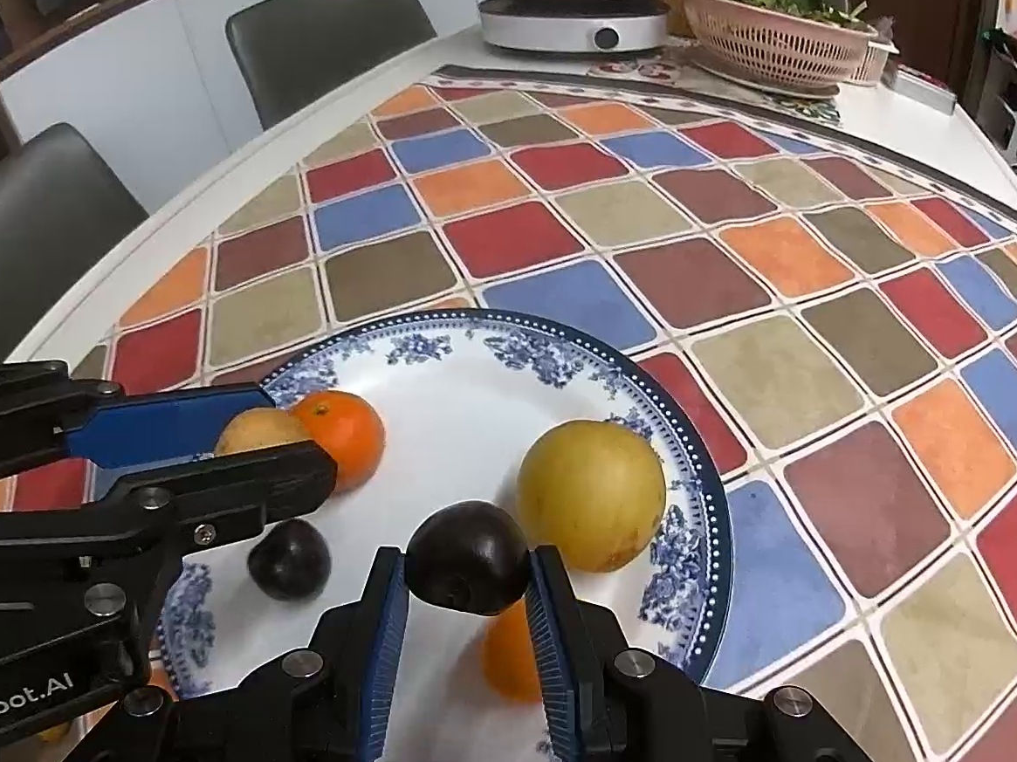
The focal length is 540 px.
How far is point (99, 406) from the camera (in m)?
0.115
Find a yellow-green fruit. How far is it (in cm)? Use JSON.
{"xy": [591, 484], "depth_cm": 15.2}
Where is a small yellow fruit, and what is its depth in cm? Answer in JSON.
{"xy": [257, 429], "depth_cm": 12.9}
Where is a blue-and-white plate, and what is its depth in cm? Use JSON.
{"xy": [465, 389], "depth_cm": 23.0}
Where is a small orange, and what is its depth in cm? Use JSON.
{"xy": [344, 425], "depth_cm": 19.3}
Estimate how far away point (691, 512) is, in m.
0.174
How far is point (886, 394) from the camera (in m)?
0.204
